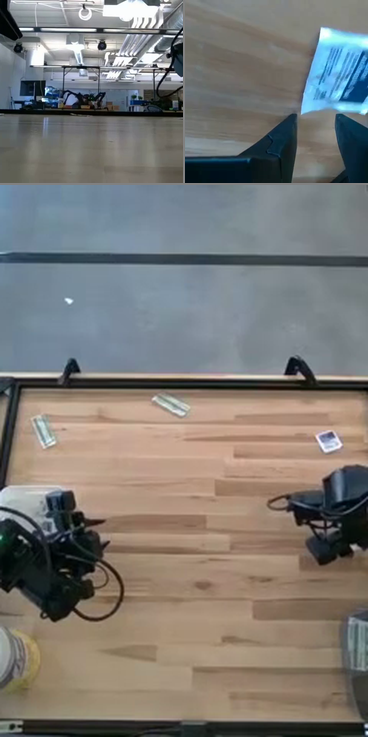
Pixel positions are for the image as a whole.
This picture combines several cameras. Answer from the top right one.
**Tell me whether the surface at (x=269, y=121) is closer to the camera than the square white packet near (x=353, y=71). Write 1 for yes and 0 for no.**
0

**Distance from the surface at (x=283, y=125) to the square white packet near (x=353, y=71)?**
About 56 millimeters.

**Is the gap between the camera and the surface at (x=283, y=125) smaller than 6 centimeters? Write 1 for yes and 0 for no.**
0

